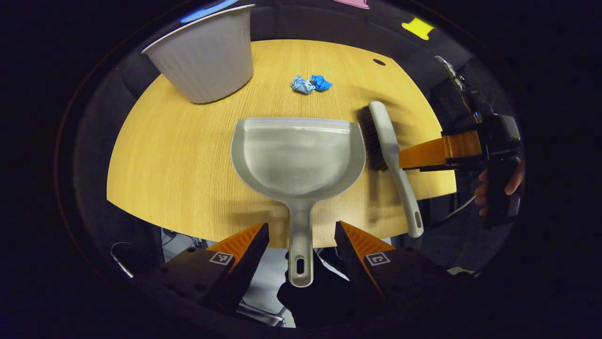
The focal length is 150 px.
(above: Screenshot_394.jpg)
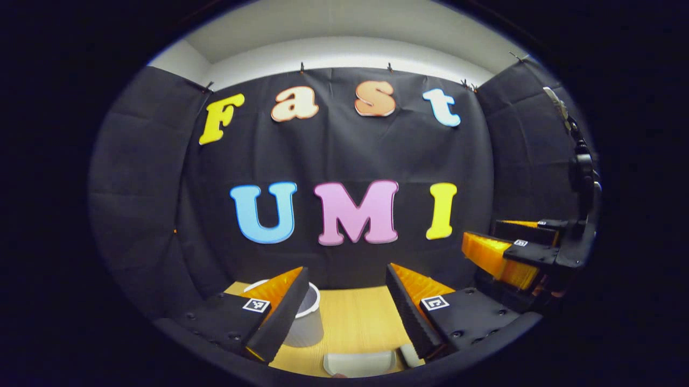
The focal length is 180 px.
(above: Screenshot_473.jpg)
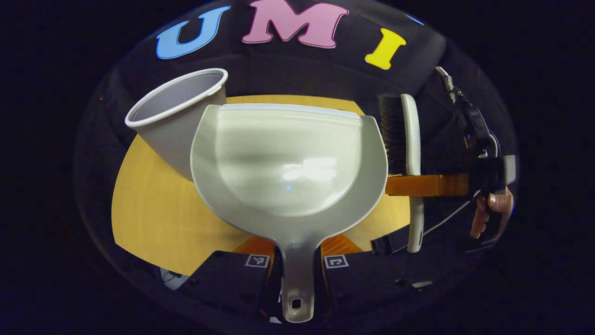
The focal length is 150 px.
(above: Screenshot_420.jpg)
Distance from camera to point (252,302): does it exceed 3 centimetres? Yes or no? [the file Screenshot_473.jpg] Yes
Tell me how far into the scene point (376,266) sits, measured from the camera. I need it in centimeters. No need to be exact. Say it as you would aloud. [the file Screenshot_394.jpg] Six centimetres
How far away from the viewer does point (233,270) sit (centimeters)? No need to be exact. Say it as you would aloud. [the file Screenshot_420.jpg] Six centimetres
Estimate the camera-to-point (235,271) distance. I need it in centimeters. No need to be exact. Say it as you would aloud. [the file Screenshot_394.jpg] Six centimetres
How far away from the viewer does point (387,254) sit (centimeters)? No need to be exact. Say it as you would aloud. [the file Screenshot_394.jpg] Seven centimetres
